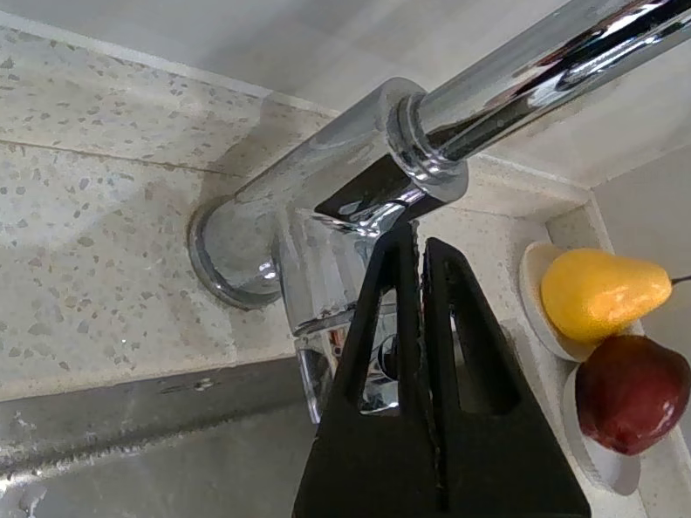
Checking point <163, 229> against point <20, 371>, the one with less depth is point <20, 371>.
distance from the chrome faucet at <358, 175> to point <0, 49> is roughly twelve centimetres
Of the chrome faucet at <358, 175> and point <277, 347>, the more distant from the viewpoint is point <277, 347>.
